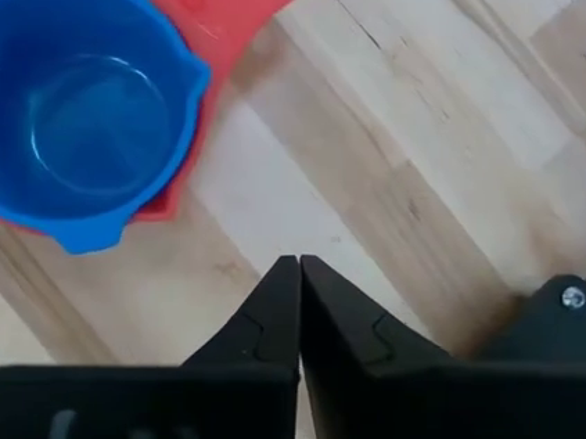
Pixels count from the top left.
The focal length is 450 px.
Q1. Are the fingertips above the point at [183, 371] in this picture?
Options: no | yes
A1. yes

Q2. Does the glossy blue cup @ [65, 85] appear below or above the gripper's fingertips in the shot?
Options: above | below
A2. above

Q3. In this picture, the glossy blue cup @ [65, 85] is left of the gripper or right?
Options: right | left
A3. left

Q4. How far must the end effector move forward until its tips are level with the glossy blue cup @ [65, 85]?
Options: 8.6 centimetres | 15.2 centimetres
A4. 8.6 centimetres

